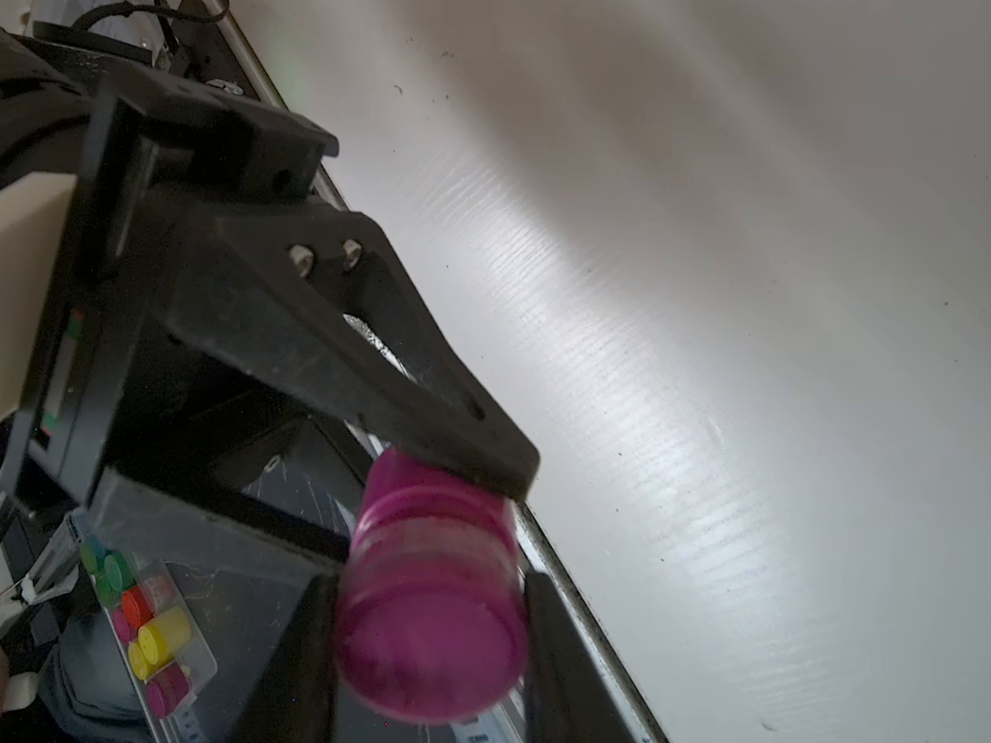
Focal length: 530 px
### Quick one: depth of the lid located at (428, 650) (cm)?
About 8.3 centimetres from the camera.

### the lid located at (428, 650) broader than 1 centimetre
yes

